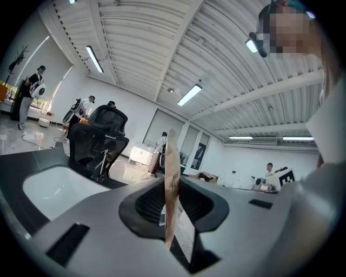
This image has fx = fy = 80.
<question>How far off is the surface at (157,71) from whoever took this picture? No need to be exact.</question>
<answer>1.9 m</answer>
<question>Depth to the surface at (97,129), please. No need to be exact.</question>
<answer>0.4 m</answer>
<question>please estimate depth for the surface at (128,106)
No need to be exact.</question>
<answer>3.1 m</answer>
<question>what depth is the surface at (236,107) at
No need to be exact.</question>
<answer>2.1 m</answer>
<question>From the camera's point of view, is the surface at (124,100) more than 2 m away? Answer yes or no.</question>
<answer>yes</answer>
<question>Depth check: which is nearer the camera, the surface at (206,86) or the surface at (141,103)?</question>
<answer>the surface at (206,86)</answer>
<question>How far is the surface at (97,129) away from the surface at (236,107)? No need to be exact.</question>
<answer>3.1 m</answer>
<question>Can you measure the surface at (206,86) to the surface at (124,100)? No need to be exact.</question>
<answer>3.2 m</answer>
